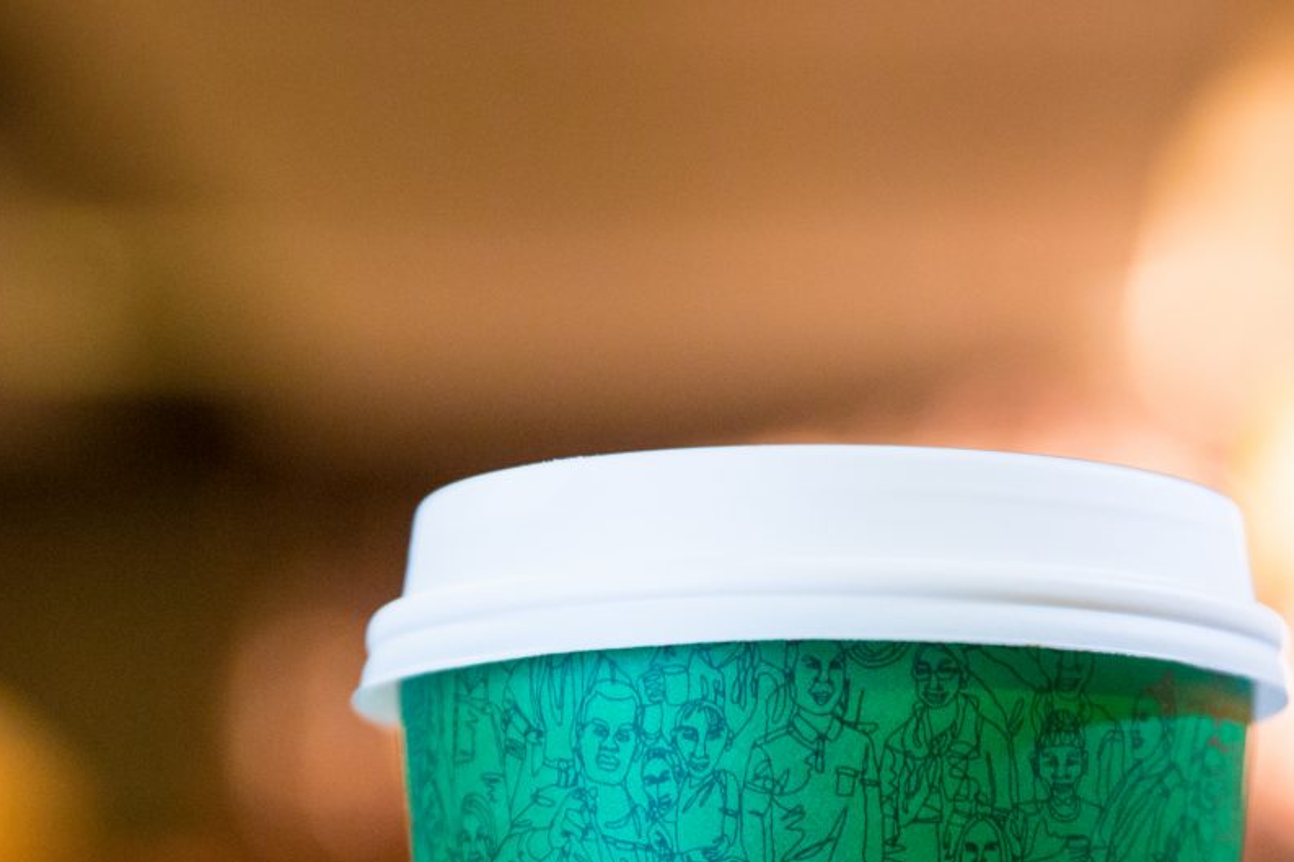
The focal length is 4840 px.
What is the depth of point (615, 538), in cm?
47.6
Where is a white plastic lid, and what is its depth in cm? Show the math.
Position in the image: (822, 562)
Endpoints: (411, 562), (1239, 562)
Apparent size = 1239 − 411 = 828 px
Actual size ≈ 8.1 cm
Depth = focal length × actual size ÷ apparent size = 4840 × 8.1 ÷ 828 = 47.3 cm
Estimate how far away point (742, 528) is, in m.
0.473
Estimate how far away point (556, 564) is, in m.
0.479
